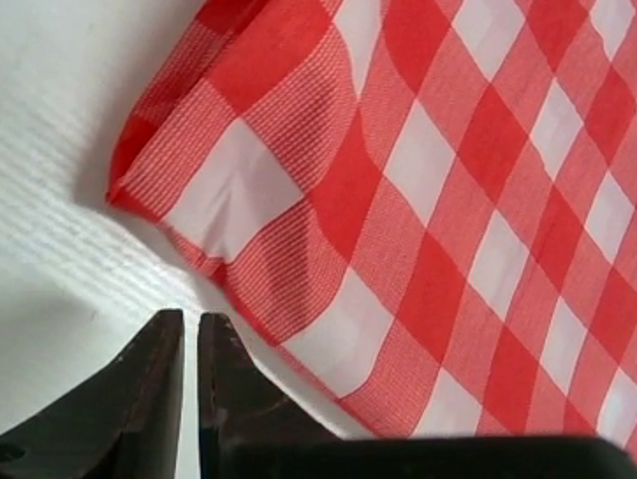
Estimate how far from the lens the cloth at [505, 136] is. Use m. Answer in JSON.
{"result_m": 0.263}
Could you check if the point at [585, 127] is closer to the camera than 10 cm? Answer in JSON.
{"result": false}
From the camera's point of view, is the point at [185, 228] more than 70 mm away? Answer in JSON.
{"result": true}
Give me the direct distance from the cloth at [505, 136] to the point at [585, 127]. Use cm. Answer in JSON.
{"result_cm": 5.4}
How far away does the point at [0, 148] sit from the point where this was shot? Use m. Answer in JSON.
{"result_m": 0.148}
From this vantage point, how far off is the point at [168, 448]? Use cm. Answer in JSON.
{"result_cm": 12.5}
